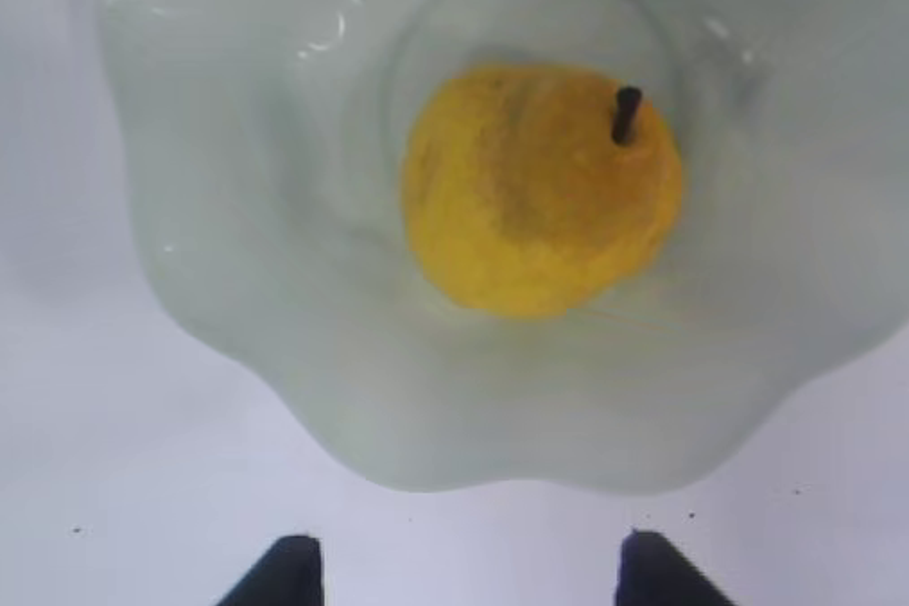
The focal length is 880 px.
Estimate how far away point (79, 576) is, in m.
0.289
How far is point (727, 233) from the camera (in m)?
0.259
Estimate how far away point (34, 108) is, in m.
0.281
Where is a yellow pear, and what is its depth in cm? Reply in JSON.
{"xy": [542, 196], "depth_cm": 19.4}
